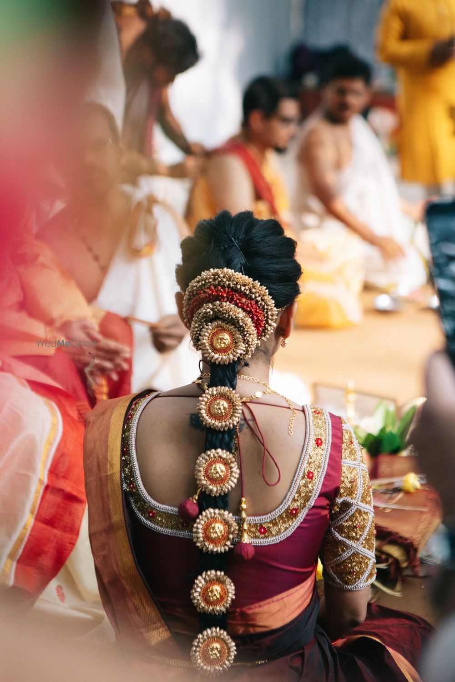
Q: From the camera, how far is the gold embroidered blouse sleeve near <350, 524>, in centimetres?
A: approx. 142.0 cm
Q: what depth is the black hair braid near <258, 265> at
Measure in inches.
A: approx. 54.6 in
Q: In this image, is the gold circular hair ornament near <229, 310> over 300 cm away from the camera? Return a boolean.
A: false
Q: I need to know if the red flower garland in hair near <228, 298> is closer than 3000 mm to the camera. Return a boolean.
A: true
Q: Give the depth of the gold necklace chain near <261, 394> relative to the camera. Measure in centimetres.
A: approx. 140.4 cm
